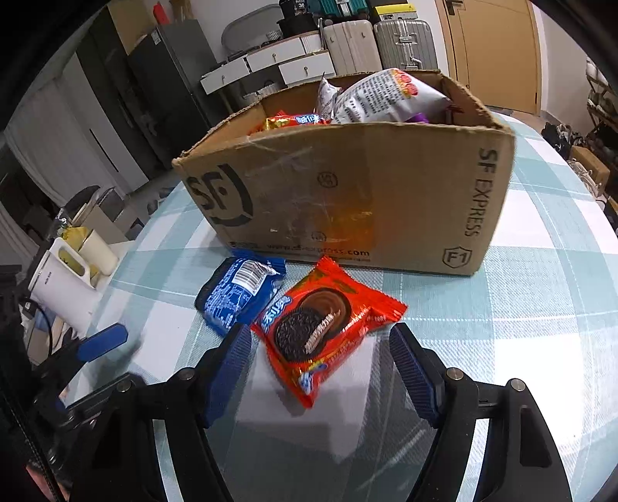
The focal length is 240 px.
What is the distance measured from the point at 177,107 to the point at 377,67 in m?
1.568

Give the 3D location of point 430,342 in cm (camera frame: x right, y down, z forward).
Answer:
(6.4, 4.3, 12.2)

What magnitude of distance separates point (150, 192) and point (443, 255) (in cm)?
277.6

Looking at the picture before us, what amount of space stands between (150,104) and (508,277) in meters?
2.532

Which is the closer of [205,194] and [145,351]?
[205,194]

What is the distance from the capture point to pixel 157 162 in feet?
6.452

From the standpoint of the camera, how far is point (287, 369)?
0.364ft

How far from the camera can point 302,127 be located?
0.298 feet

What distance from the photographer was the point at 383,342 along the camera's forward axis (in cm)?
13.2

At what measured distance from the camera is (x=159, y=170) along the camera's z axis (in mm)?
2058

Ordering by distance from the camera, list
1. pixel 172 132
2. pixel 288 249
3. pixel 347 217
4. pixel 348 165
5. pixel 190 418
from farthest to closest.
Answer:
pixel 172 132, pixel 288 249, pixel 347 217, pixel 348 165, pixel 190 418

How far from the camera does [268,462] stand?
0.336ft

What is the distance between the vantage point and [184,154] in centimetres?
13.7

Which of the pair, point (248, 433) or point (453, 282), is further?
point (453, 282)

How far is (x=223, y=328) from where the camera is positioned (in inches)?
5.52

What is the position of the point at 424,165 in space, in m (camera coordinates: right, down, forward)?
(0.043, -0.042, 0.084)

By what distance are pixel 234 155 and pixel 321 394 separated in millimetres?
141

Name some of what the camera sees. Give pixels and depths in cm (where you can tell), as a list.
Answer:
- red cookie packet [328,332]: 11.6 cm
- open brown cardboard box [348,193]: 11.1 cm
- blue cookie packet [240,294]: 14.6 cm
- teal-and-white checked tablecloth [541,328]
